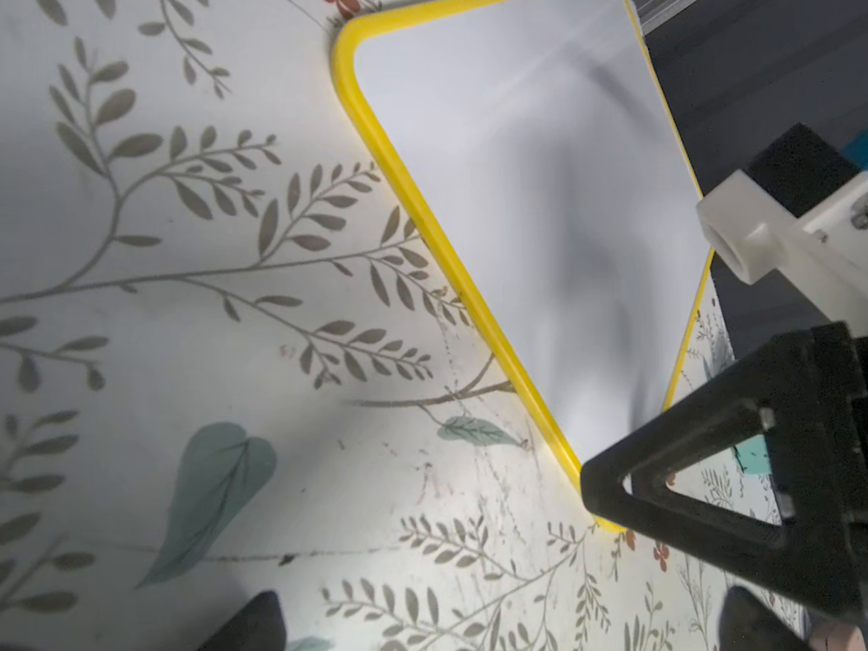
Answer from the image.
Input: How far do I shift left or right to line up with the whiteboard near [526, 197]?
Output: right 1.2 cm
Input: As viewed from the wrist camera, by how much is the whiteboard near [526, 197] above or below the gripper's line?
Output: up 4.7 cm
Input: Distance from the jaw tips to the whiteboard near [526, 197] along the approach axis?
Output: 14.9 cm
